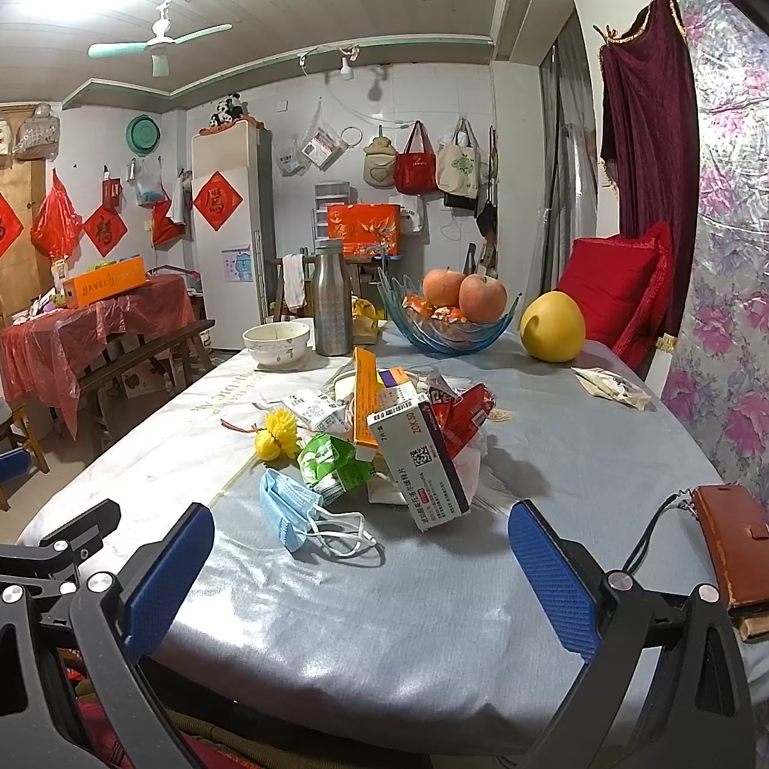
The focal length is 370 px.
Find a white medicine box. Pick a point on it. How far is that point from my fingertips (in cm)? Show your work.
Where the fingertips would meet: at (368, 503), depth ≈ 12.9 cm
White medicine box: at (424, 471), depth ≈ 26.0 cm
Forward = object depth - fingertip depth = 26.0 - 12.9 = 13.1 cm
Right of the fingertips ≈ 4.2 cm
Down from the fingertips ≈ 1.3 cm
Total distance = √(forward² + right² + down²) = √(13.1² + 4.2² + 1.3²) = 13.8 cm
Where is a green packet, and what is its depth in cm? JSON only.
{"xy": [333, 460], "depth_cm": 33.2}
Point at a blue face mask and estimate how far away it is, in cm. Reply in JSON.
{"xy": [286, 509], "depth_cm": 27.5}
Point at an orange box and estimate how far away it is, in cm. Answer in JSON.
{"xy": [365, 397], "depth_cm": 29.6}
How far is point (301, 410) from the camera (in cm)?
28.6
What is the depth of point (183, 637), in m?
0.190
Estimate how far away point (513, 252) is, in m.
2.063
